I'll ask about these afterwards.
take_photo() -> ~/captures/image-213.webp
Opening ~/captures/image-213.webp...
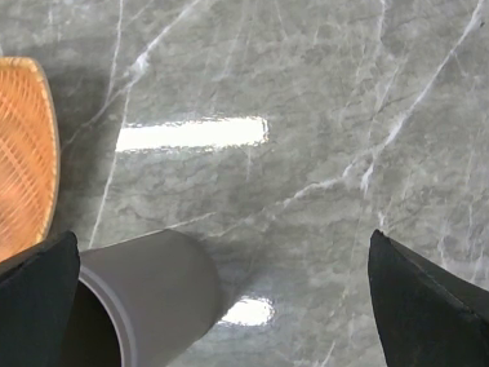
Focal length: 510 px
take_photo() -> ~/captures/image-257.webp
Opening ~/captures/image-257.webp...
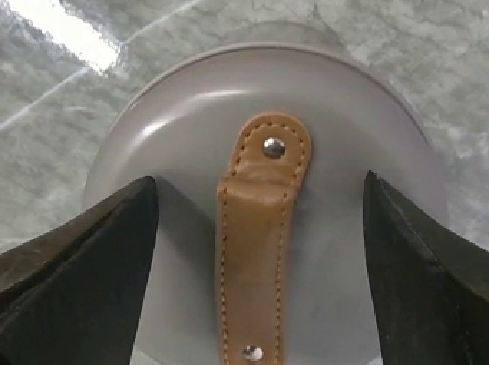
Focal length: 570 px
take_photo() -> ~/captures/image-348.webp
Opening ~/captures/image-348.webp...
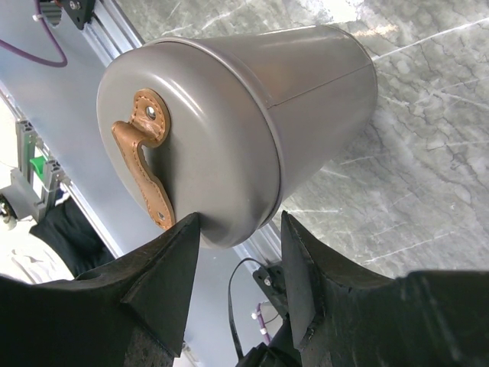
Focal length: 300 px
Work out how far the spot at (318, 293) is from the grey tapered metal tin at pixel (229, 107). Roughly 0.072 m.
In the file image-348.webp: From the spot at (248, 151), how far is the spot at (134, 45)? Roughly 0.339 m.
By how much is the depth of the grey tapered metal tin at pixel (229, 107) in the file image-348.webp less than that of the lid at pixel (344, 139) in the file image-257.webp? 0.034 m.
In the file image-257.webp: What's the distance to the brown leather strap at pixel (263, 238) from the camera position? Roughly 0.142 m.
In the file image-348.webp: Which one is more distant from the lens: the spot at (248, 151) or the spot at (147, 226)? The spot at (147, 226).
